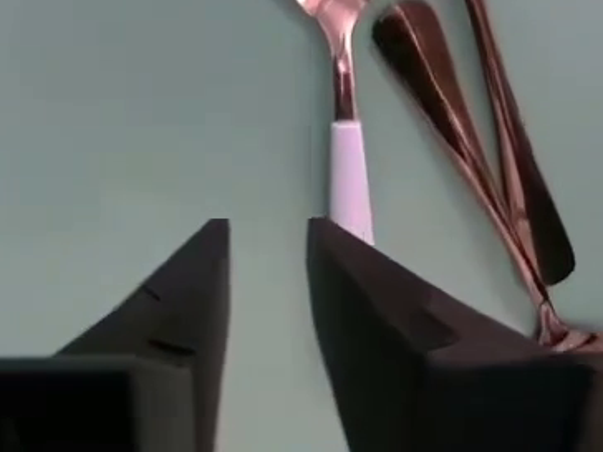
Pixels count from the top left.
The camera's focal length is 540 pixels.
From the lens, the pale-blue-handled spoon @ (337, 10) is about 15 centimetres away.
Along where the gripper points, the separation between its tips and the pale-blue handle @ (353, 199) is 5 centimetres.
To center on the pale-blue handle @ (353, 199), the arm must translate right.
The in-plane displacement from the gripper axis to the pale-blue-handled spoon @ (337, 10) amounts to 2 centimetres right and 4 centimetres up.
